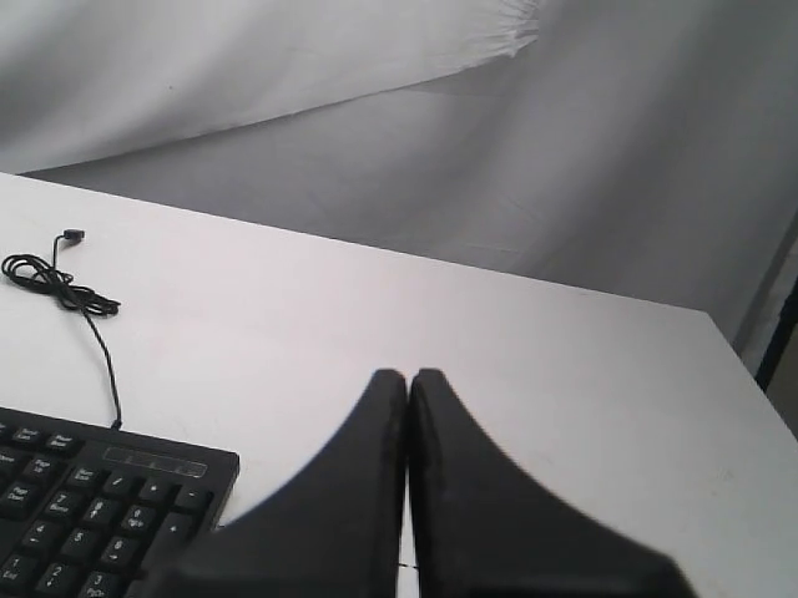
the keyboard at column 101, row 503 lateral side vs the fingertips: Left
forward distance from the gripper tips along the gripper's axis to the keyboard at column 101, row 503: 6.0 in
